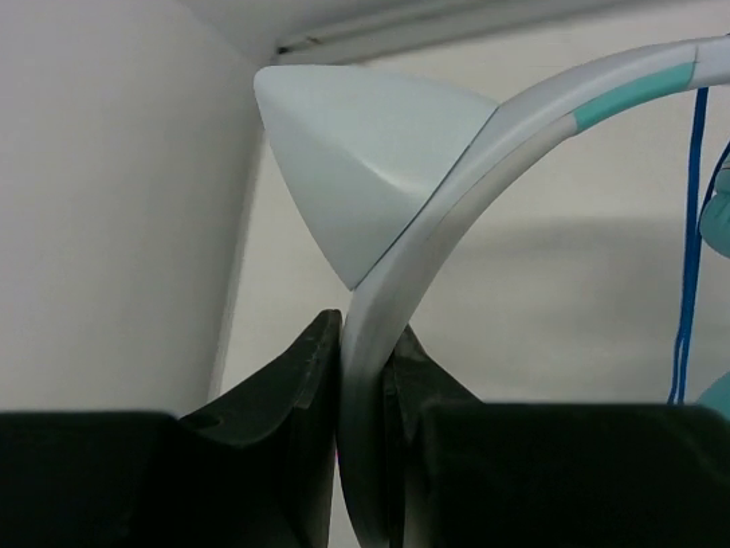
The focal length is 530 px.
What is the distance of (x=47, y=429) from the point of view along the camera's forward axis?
3.5 centimetres

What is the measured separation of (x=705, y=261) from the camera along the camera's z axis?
10.14 inches

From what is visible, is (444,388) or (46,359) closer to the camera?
(444,388)

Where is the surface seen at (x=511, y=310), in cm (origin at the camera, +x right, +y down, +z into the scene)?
(8.6, 2.1, 30.4)

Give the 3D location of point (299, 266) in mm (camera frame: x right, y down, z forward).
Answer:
(-48, -6, 394)

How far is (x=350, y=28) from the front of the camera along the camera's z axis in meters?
0.451

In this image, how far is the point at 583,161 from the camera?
0.986ft

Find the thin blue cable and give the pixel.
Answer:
(694, 233)

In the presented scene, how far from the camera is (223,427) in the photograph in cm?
7.2

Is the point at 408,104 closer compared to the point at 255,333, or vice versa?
the point at 408,104

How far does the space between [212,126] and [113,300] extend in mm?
203

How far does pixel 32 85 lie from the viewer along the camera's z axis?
39.8cm

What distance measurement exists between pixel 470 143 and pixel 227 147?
0.496 m

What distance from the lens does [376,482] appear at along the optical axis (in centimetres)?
10.9

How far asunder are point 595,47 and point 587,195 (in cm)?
9.5

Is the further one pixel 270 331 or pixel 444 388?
pixel 270 331

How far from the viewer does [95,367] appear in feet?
1.454

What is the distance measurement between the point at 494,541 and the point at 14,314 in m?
0.449
